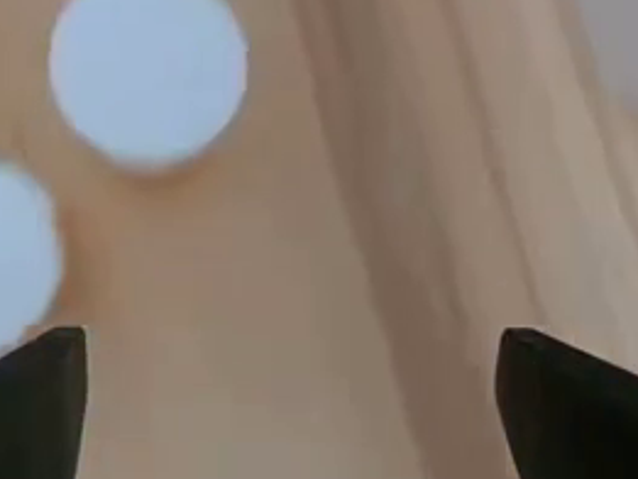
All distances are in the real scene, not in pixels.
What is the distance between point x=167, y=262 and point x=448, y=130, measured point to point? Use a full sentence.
From point x=167, y=262 to point x=448, y=130 it is 9.9 centimeters.
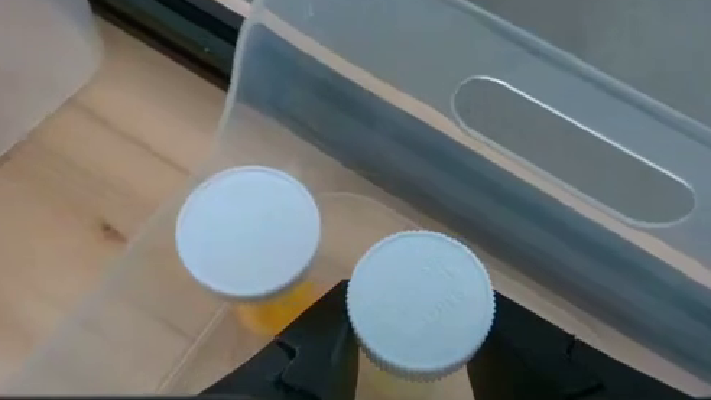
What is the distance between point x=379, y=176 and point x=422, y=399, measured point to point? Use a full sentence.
From point x=379, y=176 to point x=422, y=399 it is 7.3 centimeters.
